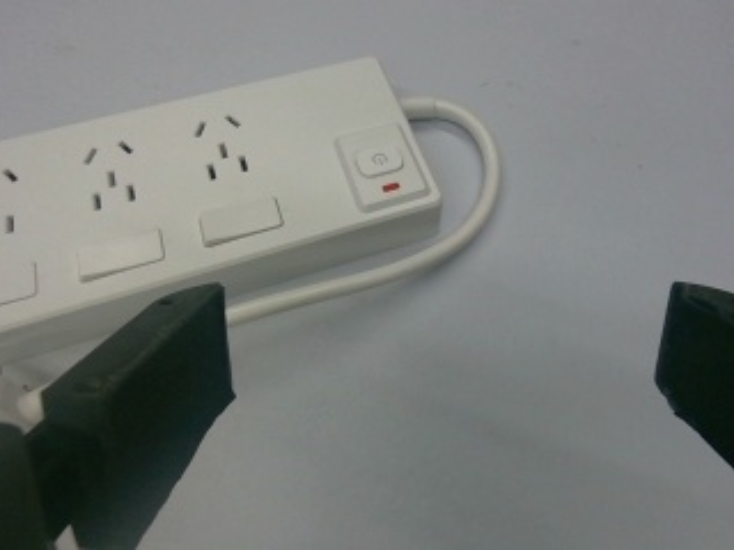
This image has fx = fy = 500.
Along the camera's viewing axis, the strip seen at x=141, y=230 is 19.0 centimeters out.
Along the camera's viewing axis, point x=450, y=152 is 23.1 centimeters out.
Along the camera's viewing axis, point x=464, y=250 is 20.9 centimeters out.
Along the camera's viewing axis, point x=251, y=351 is 19.2 centimeters out.
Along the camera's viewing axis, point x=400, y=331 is 19.4 centimeters out.
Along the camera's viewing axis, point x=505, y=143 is 23.3 centimeters out.
